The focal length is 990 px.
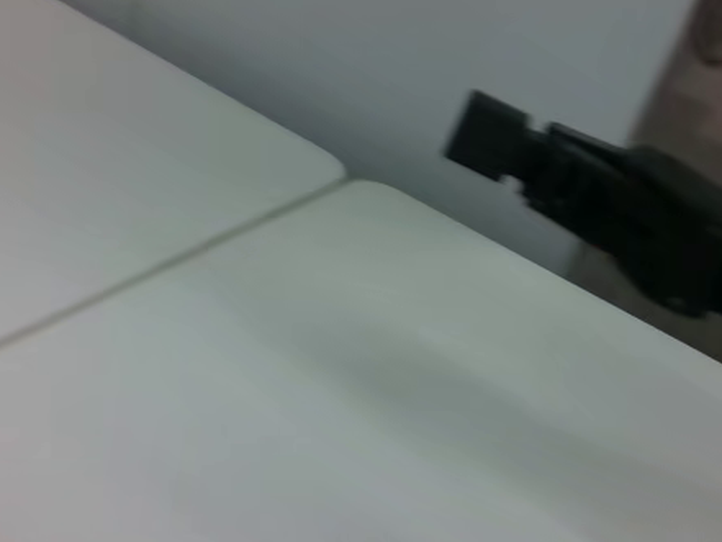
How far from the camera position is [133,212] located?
53.9cm

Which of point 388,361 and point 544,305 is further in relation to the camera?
point 544,305

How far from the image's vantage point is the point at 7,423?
0.38 meters

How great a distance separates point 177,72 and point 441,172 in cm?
20.1

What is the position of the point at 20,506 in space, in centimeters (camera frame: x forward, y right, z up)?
(35.0, -12.2, -8.4)

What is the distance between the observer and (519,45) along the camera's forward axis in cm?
63.2

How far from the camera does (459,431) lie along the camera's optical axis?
1.535 ft

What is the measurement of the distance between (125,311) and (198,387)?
2.28 inches

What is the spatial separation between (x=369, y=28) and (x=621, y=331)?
25.6 cm

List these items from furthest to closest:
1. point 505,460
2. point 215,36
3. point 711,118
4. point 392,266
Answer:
point 711,118 → point 215,36 → point 392,266 → point 505,460

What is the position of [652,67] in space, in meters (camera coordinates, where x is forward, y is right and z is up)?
(0.608, 0.171, 0.120)

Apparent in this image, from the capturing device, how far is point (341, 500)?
0.41 metres

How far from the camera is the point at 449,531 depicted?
1.344 feet

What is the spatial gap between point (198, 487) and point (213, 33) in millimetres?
426

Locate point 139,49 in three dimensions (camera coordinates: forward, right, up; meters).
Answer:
(0.724, -0.161, 0.161)

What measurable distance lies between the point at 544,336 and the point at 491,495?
0.15 meters

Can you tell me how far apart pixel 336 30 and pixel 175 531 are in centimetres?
41.2

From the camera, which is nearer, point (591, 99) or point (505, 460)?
point (505, 460)

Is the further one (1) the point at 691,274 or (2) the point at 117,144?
(2) the point at 117,144

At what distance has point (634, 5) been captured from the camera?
1.957ft

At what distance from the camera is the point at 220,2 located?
71.0cm

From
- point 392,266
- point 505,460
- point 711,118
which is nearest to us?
point 505,460

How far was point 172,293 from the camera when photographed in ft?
1.60
